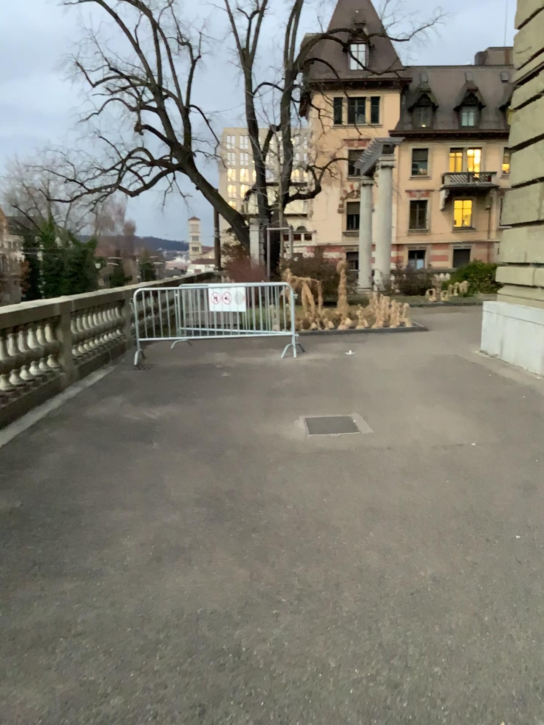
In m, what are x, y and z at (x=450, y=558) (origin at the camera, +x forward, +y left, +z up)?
(2.92, -0.87, -0.99)

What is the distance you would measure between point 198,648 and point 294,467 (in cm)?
211

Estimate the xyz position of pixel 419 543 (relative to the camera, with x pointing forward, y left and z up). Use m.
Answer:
(3.08, -0.76, -0.97)

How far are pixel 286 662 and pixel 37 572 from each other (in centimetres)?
143

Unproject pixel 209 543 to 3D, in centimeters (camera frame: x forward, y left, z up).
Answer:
(320, 33, -101)

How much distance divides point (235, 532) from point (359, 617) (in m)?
1.03

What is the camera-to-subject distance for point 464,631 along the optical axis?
7.72 ft

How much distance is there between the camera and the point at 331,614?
250 centimetres

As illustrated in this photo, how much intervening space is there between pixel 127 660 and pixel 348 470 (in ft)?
7.45

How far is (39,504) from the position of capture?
3850mm

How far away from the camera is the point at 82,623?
253 centimetres

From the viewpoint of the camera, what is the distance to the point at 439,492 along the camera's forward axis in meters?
3.74

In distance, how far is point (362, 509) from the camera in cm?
355

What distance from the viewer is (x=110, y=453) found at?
4.84 meters

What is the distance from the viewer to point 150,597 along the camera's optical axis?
2.70 metres

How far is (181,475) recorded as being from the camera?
4277mm
